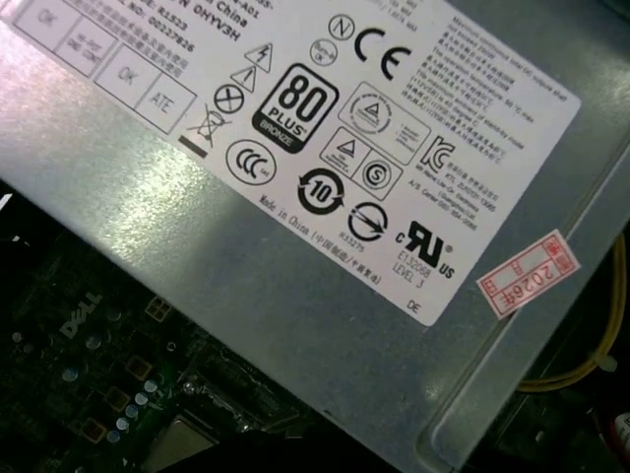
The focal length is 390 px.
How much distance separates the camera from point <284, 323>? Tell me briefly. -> 5.7 cm or so.
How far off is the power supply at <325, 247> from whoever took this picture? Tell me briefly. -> I'd estimate 5.8 cm.
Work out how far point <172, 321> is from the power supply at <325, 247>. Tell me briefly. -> Roughly 16.1 cm.
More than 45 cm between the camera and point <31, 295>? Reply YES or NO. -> NO.
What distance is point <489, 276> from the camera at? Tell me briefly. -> Around 5.9 cm.
